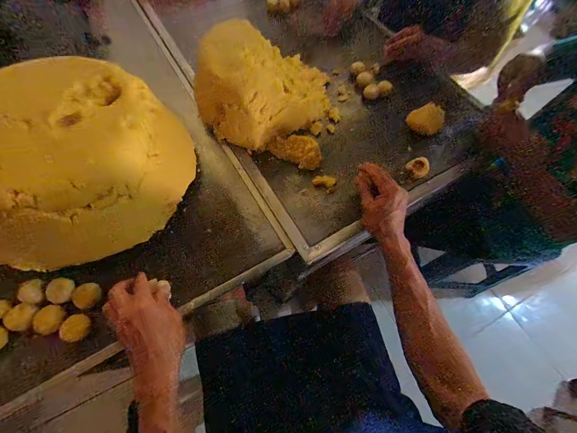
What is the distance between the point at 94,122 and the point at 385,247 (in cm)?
48.7

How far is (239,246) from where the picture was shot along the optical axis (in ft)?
1.551

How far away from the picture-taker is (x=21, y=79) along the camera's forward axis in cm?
39.8

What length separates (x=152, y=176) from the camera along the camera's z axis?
1.331 ft

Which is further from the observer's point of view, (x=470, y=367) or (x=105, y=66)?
(x=105, y=66)

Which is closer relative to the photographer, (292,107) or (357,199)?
(357,199)

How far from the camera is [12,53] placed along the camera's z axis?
0.548 m

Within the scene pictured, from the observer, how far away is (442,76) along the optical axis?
59.9 centimetres

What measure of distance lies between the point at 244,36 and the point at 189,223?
1.213ft

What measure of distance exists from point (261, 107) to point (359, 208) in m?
0.260

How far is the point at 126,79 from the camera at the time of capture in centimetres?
41.1

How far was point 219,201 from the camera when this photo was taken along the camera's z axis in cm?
50.1

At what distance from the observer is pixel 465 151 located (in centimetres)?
48.8

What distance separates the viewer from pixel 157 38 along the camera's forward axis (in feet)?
2.238

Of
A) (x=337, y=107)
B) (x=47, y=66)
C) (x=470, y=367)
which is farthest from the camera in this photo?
(x=337, y=107)

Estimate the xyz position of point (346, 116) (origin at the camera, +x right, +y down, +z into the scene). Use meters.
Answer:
(0.133, -0.229, 0.595)

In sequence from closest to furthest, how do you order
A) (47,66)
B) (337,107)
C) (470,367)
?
1. (470,367)
2. (47,66)
3. (337,107)

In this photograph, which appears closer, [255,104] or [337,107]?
[255,104]

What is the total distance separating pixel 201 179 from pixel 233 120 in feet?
0.424

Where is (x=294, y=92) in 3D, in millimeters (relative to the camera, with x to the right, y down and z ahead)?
(13, -258, 542)

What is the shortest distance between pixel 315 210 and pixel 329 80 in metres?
0.360

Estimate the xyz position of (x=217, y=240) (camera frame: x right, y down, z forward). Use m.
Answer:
(-0.129, 0.043, 0.473)

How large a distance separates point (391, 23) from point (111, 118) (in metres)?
0.732
